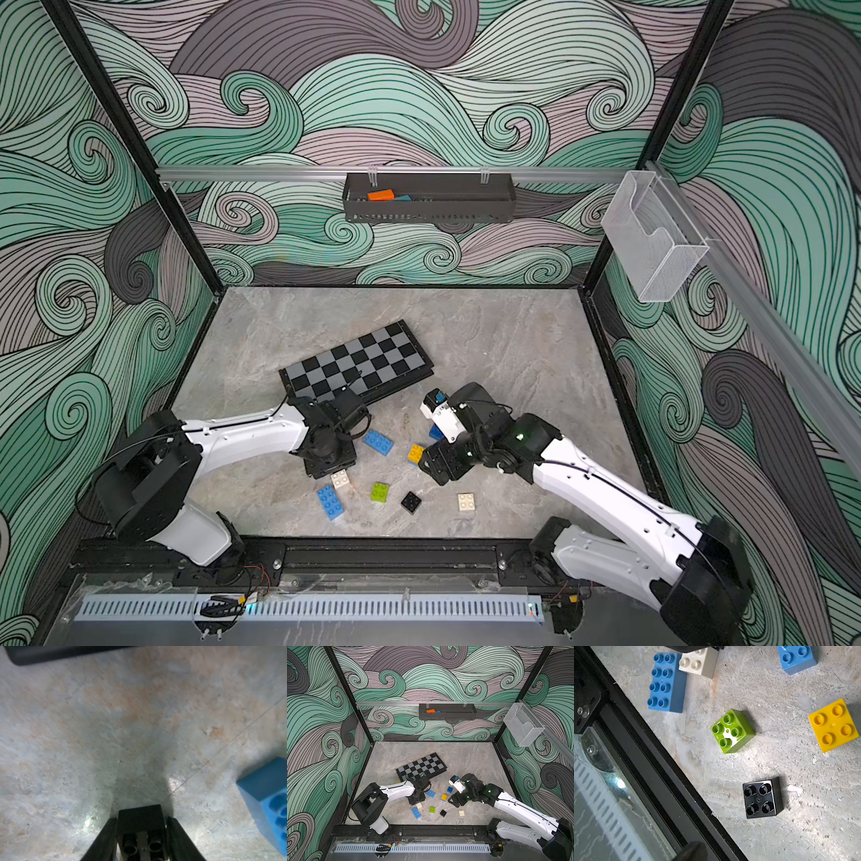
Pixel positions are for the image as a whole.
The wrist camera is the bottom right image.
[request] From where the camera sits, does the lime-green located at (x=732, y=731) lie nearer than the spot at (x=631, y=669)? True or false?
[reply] true
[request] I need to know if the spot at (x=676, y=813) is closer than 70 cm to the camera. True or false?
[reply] true
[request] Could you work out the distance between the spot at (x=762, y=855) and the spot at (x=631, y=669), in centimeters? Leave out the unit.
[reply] 26.5
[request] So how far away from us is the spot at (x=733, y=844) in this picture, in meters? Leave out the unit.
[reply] 0.267
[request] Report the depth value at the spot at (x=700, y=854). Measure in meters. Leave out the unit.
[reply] 0.109
